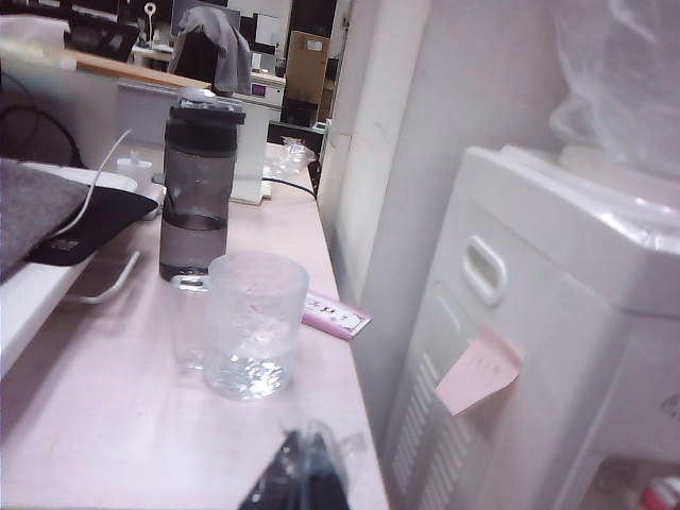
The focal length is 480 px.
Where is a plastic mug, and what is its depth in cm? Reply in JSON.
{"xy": [253, 324], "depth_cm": 37.0}
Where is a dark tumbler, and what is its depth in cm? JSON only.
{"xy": [200, 181], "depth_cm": 51.1}
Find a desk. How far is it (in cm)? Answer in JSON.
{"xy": [129, 447], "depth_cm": 32.7}
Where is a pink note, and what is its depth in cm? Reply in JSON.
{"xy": [478, 372], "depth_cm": 40.6}
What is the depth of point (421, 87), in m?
0.50
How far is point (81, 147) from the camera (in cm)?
78.3
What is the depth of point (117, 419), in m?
0.35
